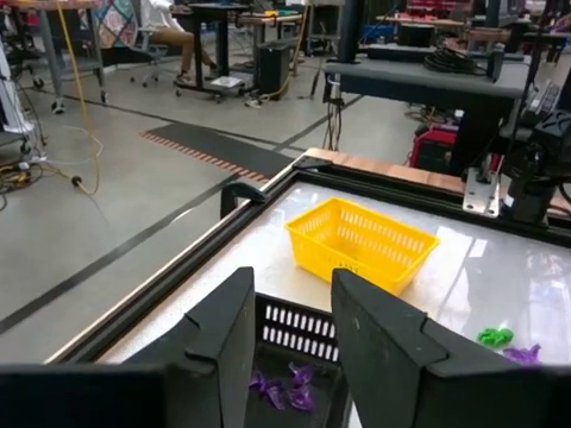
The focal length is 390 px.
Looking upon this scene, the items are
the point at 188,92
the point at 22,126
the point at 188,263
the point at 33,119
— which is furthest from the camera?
the point at 188,92

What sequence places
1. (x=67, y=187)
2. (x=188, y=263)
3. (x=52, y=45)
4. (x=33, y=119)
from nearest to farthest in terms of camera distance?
(x=188, y=263), (x=67, y=187), (x=33, y=119), (x=52, y=45)

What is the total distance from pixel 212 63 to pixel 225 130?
1692 millimetres

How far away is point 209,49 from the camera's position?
15.871 feet

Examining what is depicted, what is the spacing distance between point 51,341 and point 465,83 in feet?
5.131

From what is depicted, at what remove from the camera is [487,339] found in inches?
15.64

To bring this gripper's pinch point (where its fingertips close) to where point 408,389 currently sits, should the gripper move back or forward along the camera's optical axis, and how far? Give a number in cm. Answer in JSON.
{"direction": "back", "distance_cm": 4.6}

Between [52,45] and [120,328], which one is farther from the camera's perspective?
[52,45]

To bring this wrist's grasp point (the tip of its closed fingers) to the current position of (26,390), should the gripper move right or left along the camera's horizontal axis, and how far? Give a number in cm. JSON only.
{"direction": "left", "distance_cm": 2.6}

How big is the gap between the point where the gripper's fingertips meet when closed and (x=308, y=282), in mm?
365

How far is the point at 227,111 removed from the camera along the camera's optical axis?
4.005m

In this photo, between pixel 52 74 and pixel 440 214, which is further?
pixel 52 74

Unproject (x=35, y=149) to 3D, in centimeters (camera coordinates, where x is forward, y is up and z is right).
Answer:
(279.1, 49.4, -190.6)

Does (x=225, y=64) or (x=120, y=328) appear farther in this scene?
(x=225, y=64)

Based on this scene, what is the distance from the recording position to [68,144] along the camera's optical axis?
3.058 m

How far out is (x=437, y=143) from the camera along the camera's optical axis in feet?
8.046

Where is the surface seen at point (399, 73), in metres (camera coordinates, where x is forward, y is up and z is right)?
(0.928, 0.332, 0.266)

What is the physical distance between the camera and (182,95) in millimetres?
4450

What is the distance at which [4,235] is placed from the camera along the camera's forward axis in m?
1.935

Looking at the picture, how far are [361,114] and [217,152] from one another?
171.1 centimetres

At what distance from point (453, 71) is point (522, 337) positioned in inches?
28.54

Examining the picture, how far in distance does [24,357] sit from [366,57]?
1518 mm

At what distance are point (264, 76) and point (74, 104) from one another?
209.2cm

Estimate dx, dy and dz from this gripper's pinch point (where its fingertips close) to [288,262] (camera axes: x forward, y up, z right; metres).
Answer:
(0.389, -0.042, 0.000)

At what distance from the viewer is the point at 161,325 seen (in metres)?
0.394

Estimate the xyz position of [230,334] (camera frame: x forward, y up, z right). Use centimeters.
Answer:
(6.6, -2.1, -1.0)

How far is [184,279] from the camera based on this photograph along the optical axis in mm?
455
